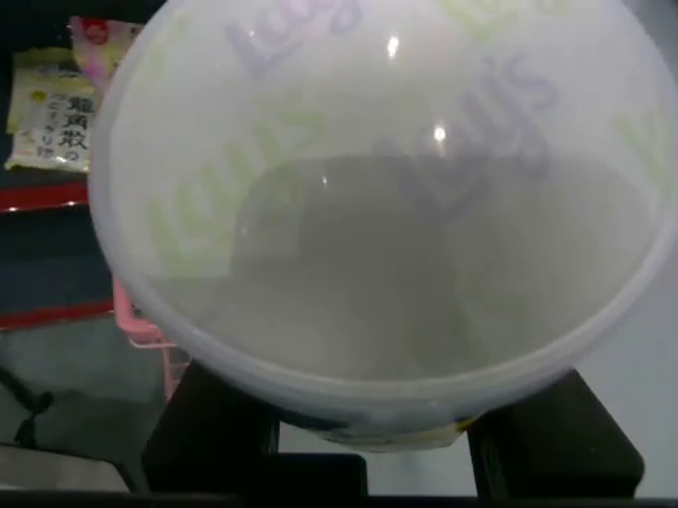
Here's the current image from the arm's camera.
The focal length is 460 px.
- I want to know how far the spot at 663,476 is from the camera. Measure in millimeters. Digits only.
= 1390
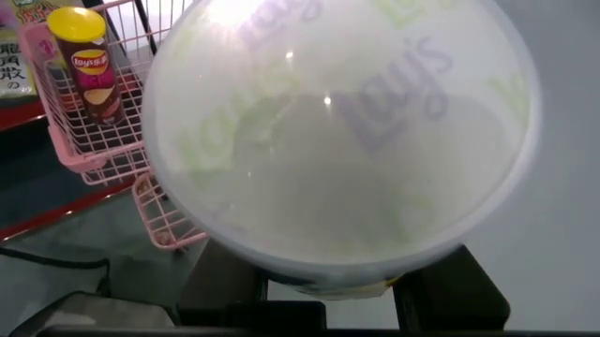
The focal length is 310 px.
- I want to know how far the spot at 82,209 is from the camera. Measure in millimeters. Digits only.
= 1019
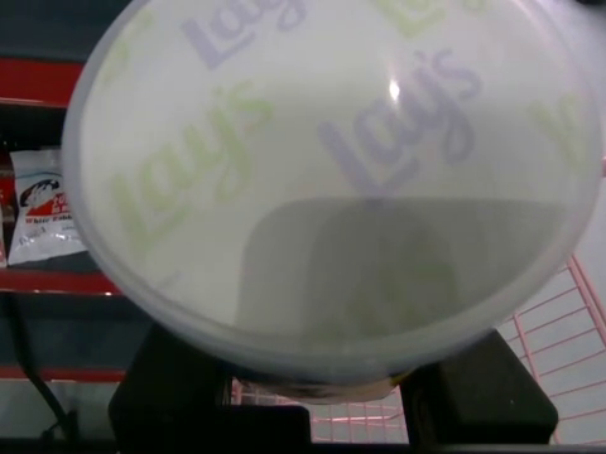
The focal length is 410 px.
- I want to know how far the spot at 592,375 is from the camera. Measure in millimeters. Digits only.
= 1306
